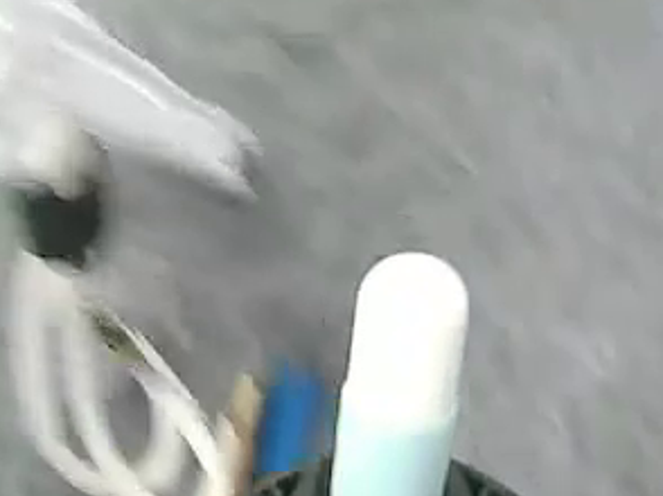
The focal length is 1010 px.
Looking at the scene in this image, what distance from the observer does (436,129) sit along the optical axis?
0.371 metres

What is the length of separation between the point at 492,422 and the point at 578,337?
43mm

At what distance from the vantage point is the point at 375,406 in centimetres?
11.5

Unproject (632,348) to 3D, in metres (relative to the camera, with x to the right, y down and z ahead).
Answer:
(0.102, 0.034, 0.336)

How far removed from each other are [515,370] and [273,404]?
0.080 m

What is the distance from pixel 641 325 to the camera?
33.9 cm

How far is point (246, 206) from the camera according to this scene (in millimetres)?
357

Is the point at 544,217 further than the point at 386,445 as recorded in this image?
Yes

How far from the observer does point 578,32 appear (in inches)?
15.30

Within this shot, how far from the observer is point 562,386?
0.330 m

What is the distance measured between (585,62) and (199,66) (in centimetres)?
14.3

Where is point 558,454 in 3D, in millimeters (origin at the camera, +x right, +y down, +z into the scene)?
(73, 67, 320)

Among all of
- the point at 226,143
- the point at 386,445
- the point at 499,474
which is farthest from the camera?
the point at 226,143

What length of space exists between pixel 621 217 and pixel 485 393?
84 millimetres

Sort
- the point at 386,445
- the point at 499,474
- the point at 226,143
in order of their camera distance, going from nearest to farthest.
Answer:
1. the point at 386,445
2. the point at 499,474
3. the point at 226,143

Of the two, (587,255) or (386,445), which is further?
(587,255)

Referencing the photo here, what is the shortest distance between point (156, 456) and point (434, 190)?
13.0 cm

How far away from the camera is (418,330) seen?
113 mm

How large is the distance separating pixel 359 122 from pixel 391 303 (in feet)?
0.864

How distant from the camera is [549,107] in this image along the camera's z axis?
376mm

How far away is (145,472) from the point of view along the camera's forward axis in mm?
320

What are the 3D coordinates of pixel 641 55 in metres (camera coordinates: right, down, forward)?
(0.118, -0.074, 0.385)
